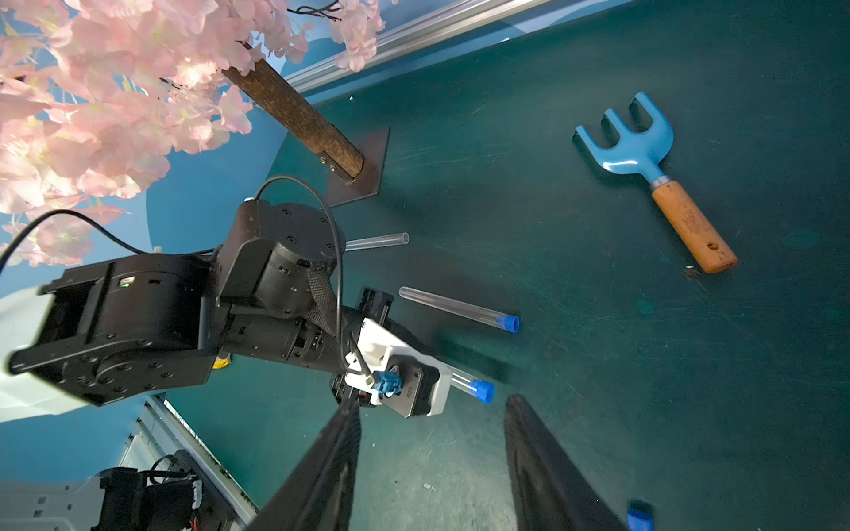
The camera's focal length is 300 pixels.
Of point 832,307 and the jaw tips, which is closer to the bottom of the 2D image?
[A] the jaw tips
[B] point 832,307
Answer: [A]
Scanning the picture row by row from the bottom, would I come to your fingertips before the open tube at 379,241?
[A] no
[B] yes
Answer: [B]
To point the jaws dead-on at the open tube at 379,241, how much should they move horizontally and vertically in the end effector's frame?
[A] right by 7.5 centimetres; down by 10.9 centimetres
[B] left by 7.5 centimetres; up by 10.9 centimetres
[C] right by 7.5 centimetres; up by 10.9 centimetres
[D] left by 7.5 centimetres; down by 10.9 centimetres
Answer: [D]
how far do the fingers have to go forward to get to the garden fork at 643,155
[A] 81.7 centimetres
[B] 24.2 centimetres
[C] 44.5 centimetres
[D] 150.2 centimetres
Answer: [B]
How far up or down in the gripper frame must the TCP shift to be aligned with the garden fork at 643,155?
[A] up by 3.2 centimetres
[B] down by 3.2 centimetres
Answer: [A]
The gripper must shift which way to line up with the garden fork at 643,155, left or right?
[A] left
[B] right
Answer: [B]
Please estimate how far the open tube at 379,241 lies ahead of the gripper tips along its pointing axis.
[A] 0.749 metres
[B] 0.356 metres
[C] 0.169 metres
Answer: [B]
